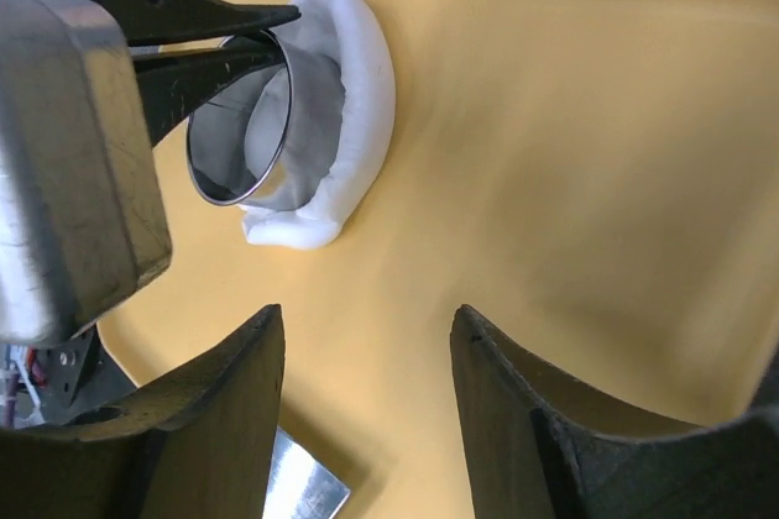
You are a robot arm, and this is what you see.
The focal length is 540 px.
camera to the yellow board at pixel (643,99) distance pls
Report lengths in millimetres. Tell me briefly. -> The depth is 146 millimetres.
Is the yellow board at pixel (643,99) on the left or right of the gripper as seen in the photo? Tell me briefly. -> Right, judging by the image.
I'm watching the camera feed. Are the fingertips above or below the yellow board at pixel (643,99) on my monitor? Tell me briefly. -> The fingertips appear below the yellow board at pixel (643,99) in the frame.
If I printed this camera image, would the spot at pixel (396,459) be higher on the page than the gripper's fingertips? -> No.
